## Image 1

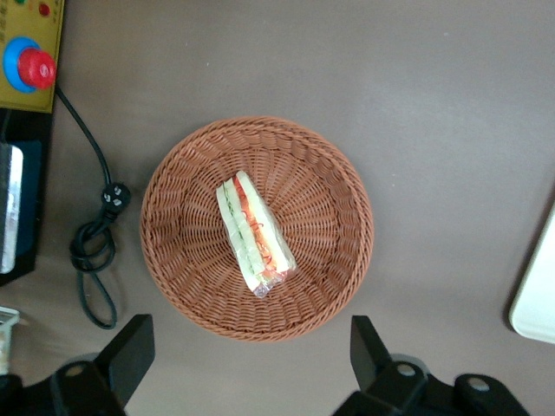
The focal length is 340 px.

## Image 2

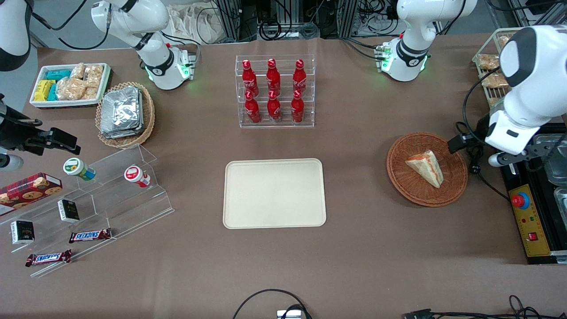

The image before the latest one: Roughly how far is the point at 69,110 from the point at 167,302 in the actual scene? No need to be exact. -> 30 centimeters
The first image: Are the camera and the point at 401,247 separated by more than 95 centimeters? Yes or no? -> no
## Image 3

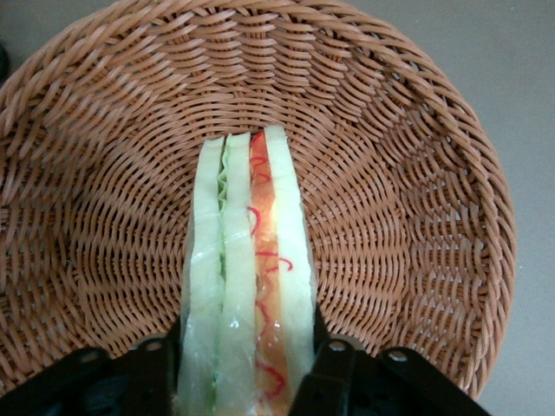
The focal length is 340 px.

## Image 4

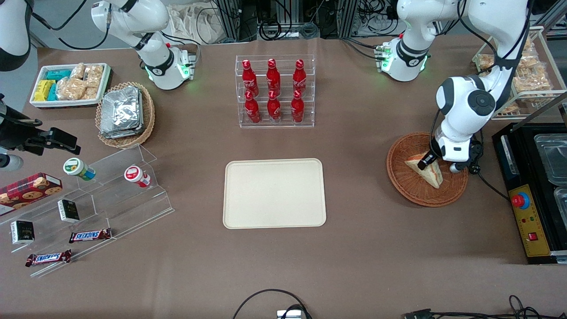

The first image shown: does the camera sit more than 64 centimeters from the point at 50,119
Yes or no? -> no
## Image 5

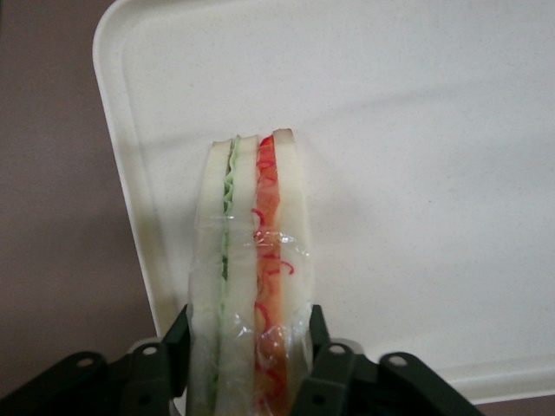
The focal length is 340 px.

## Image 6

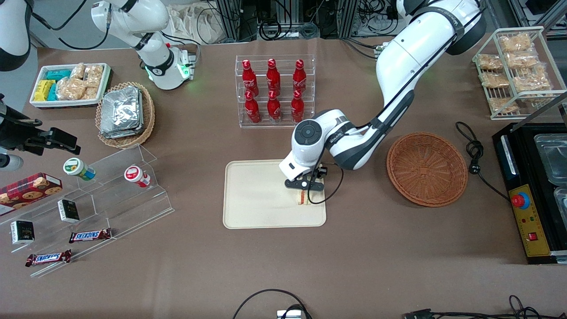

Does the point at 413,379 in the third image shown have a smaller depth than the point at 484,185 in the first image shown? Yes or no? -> yes
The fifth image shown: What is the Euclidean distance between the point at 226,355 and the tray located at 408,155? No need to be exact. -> 15 centimeters
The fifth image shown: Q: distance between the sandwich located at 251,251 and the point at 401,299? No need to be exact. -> 12 centimeters
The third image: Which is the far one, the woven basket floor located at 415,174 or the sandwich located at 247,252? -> the woven basket floor
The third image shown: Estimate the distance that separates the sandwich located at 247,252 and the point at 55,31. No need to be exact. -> 19 centimeters
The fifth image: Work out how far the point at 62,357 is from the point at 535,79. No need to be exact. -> 34 centimeters
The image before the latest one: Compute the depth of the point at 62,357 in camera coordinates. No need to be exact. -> 22 centimeters
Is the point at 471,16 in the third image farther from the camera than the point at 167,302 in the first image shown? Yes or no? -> no
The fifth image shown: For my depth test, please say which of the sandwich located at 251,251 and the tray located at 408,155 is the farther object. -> the tray
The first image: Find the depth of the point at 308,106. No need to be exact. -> 44 centimeters
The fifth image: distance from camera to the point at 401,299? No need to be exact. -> 21 centimeters
